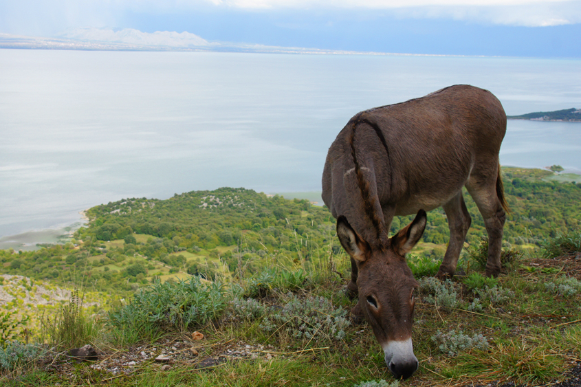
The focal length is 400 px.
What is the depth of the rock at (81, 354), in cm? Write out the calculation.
Endpoints: (69, 355), (97, 351)
True span ≈ 26.7 cm
Span in pixels = √((97 − 69)² + (355 − 351)²) = 28 px
Distance from the camera = focal length × true span ÷ span in pixels = 400 × 26.7 ÷ 28 = 381.4 cm
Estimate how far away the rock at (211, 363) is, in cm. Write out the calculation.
Endpoints: (195, 366), (226, 358)
True span ≈ 29.3 cm
Span in pixels = √((226 − 195)² + (366 − 358)²) = 32 px
Distance from the camera = focal length × true span ÷ span in pixels = 400 × 29.3 ÷ 32 = 366.2 cm
